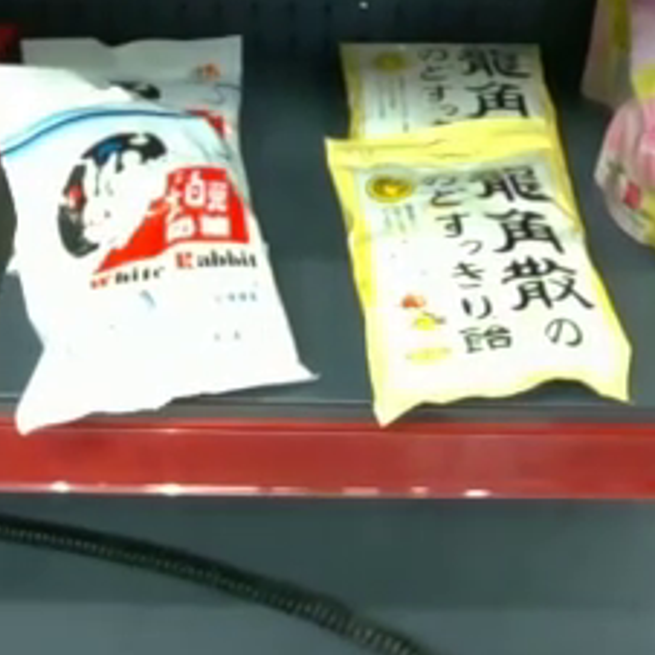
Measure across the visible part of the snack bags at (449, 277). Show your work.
Physical span: about 12.1 cm
Edge pixels: (361, 294), (586, 251)
Apparent span = sqrt((586 - 361)^2 + (294 - 251)^2) = 229 px
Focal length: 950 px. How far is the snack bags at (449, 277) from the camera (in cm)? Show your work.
Distance = focal length * physical span / apparent span = 950 * 12.1 / 229 = 50.2 cm
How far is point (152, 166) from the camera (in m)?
0.480
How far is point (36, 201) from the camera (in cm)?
48.1
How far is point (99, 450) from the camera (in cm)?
45.1
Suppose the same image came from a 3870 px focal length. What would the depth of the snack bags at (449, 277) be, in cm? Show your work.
Distance = focal length * physical span / apparent span = 3870 * 12.1 / 229 = 204.5 cm
